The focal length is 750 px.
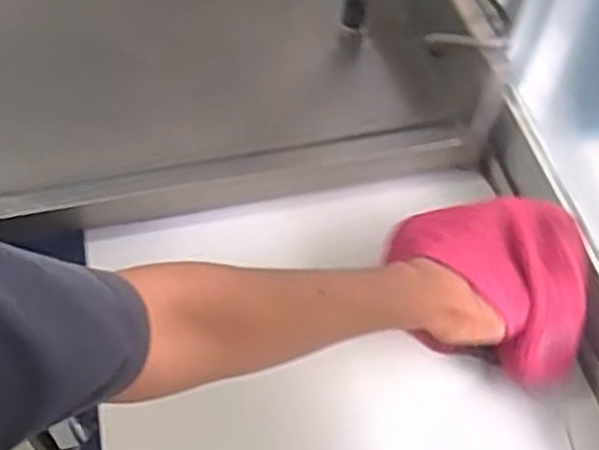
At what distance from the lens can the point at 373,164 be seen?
75.5cm

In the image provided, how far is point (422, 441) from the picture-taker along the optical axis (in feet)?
2.002

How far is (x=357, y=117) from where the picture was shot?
78.3 cm

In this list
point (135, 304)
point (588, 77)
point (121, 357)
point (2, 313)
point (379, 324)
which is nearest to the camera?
point (2, 313)

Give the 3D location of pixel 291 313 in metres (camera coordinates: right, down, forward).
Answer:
(-0.005, 0.055, 0.471)

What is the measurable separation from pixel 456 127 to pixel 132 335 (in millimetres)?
497

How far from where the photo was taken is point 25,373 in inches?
11.40

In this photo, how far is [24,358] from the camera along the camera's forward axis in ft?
0.945

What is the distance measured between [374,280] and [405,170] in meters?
0.255

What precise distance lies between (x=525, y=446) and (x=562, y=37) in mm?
909

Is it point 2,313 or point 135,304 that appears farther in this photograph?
point 135,304

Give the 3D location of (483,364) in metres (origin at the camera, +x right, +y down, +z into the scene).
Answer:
(0.160, 0.122, 0.658)

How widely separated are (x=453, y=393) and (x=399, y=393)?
1.99 inches

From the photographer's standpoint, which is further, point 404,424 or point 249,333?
point 404,424

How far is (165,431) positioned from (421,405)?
212 mm

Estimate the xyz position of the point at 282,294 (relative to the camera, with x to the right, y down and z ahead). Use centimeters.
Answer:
(-1.1, 4.4, 47.1)

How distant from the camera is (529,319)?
603 mm

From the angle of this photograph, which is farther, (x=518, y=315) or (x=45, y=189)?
(x=45, y=189)

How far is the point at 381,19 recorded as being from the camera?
2.854 ft

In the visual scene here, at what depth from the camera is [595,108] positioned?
4.550ft

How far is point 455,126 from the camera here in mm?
764

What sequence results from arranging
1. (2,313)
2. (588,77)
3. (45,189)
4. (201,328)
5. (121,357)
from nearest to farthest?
(2,313)
(121,357)
(201,328)
(45,189)
(588,77)

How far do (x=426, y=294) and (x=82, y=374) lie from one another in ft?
1.010
